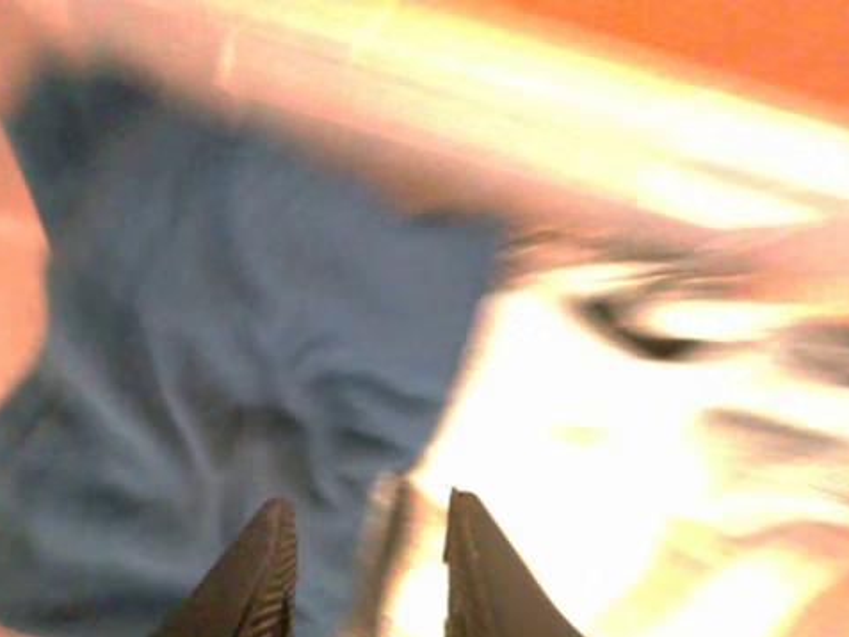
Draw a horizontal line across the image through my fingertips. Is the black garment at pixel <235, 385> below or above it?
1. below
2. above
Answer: 2
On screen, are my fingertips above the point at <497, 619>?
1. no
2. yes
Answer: 2
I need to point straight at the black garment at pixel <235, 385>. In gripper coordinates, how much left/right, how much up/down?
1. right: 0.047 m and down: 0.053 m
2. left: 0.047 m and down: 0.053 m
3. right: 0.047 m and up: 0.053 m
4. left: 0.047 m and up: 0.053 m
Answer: 2
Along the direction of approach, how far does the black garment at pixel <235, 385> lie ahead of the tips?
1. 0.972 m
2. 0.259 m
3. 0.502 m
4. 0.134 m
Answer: 4
